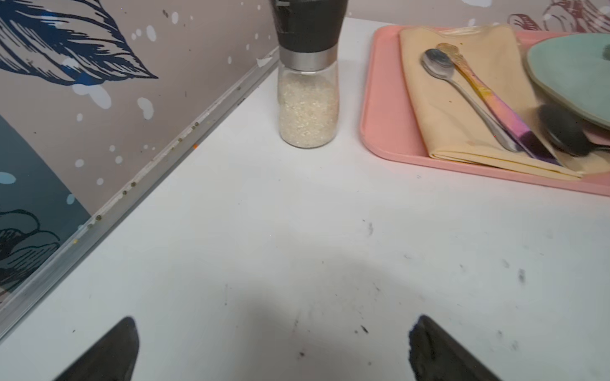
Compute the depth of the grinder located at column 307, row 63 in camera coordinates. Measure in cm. It's roughly 22.4 cm from the lens.
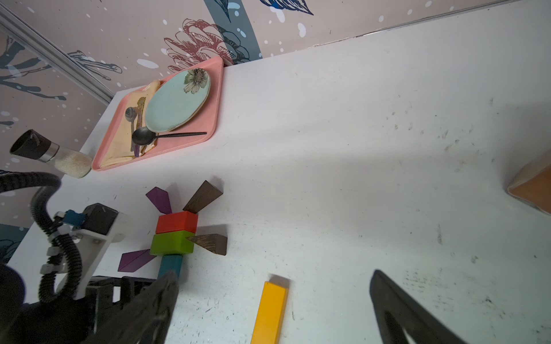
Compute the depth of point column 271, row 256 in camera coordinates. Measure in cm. It's roughly 27.3 cm from the lens.
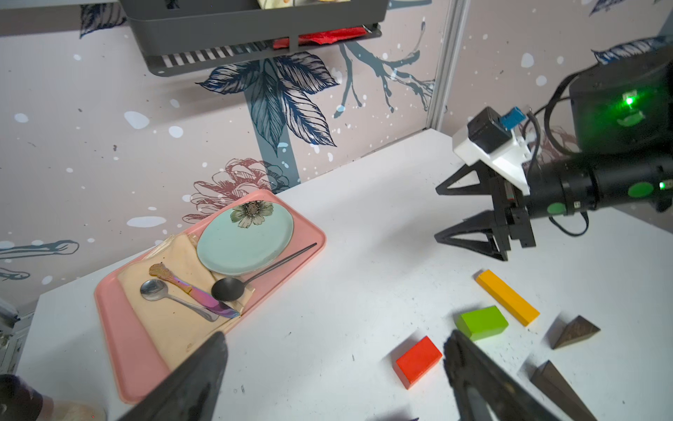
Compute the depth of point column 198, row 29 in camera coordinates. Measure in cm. It's roughly 29.5 cm from the lens.
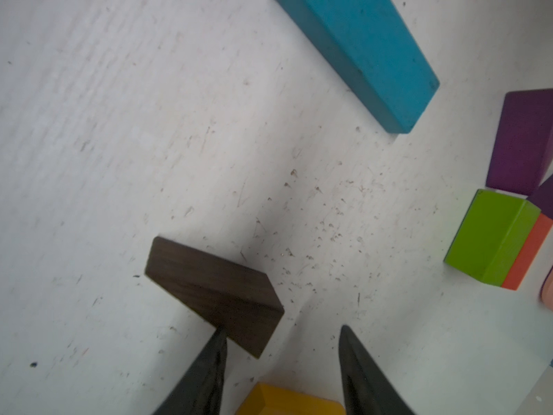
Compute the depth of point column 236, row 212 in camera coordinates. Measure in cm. It's roughly 11.5 cm from the lens.
